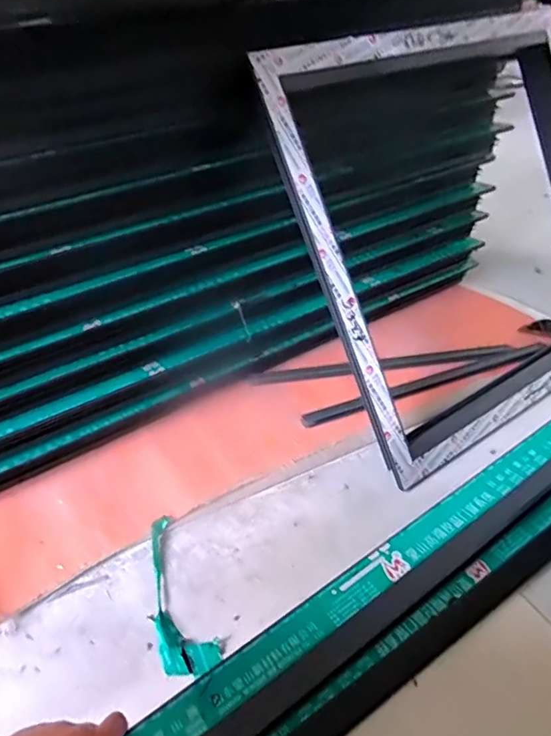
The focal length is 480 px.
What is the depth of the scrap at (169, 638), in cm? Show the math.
Edge pixels: (152, 524), (211, 669)
Actual size ~ 22.7 cm
Size in the image = sqrt((211 - 152)**2 + (669 - 524)**2) = 157 px
Depth = focal length * actual size / size in the image = 480 * 22.7 / 157 = 69.4 cm
